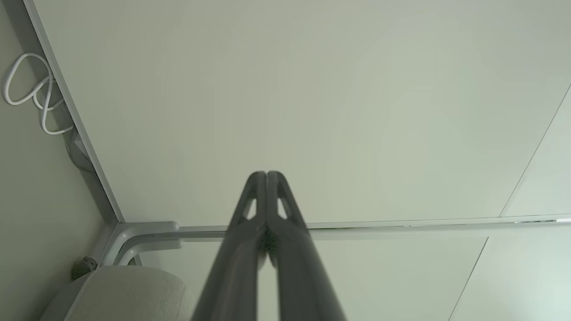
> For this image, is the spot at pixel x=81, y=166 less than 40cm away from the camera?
No
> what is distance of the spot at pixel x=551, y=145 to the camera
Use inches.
The spot at pixel x=551, y=145 sits about 31.5in away.
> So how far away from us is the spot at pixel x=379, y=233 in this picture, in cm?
I'd say 93.5cm.
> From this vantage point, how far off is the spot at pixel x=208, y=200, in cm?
Somewhere near 86.7cm.
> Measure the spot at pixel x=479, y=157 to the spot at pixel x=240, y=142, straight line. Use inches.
Looks like 25.1in.
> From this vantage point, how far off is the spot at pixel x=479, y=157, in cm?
It's about 80.9cm away.
